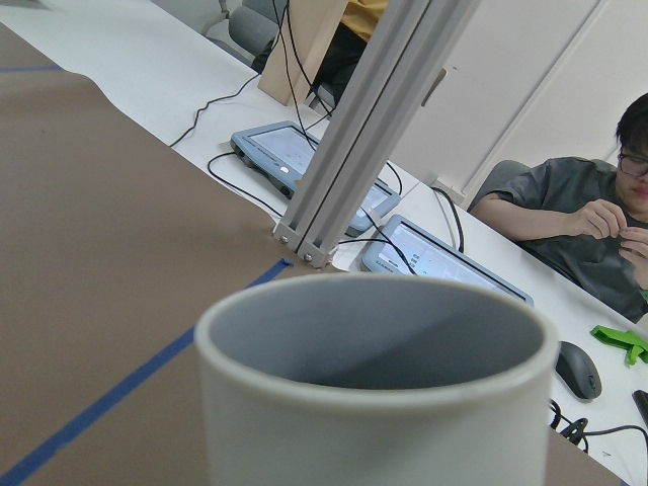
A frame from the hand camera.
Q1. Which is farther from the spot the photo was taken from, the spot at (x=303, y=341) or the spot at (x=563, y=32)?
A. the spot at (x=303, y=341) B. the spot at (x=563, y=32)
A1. B. the spot at (x=563, y=32)

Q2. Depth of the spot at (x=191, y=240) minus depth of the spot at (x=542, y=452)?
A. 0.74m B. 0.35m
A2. B. 0.35m

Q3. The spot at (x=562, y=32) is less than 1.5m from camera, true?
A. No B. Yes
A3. A. No

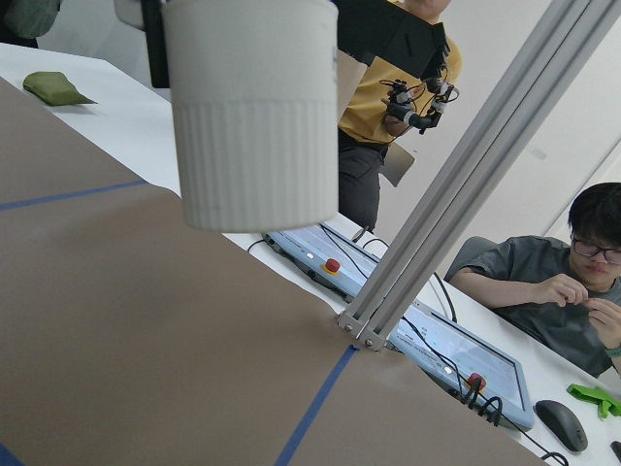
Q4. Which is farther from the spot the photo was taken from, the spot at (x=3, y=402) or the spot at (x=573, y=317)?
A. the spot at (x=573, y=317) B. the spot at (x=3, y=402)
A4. A. the spot at (x=573, y=317)

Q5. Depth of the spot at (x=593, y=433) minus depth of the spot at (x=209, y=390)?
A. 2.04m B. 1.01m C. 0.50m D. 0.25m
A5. C. 0.50m

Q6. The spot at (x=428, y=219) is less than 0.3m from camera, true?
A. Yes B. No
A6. B. No

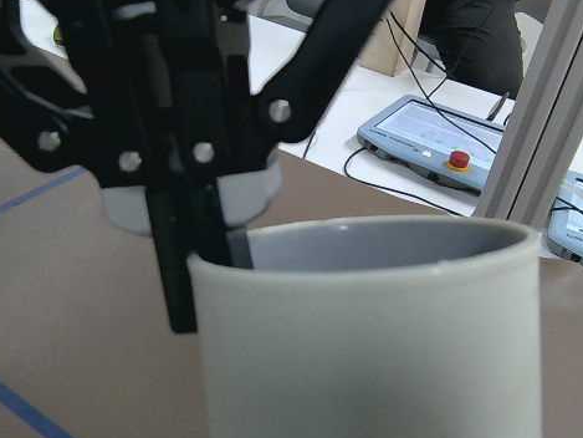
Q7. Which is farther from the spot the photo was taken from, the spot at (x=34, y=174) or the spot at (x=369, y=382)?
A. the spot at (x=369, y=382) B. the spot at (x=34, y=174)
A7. B. the spot at (x=34, y=174)

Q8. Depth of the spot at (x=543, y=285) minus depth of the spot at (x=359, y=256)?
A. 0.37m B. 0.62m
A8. A. 0.37m

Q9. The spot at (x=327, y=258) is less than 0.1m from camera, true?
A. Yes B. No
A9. B. No

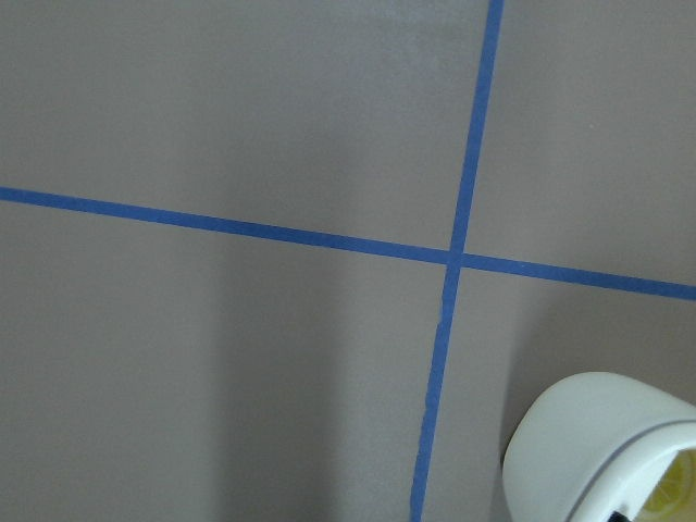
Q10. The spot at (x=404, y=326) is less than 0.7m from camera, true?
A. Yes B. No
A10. A. Yes

